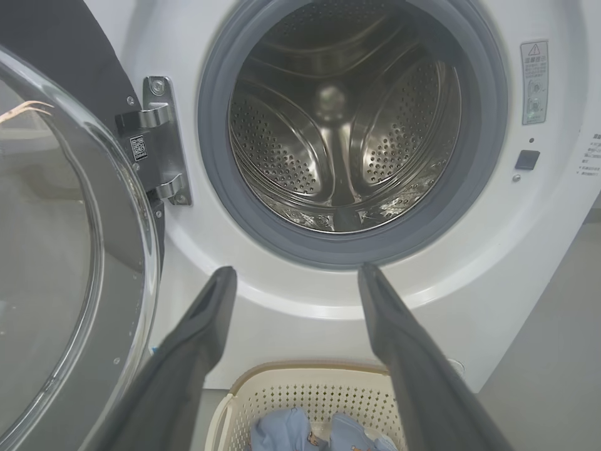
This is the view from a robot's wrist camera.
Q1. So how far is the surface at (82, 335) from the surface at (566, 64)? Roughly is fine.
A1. 50 centimetres or so.

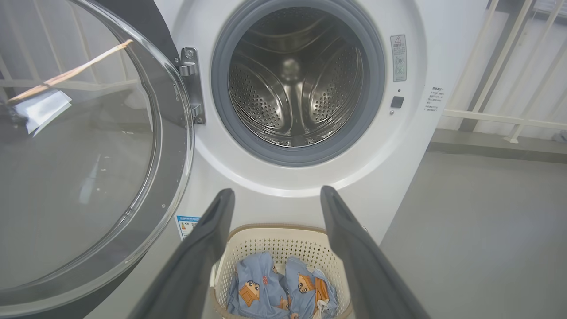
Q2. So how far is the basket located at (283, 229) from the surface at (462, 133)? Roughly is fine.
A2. 146 centimetres or so.

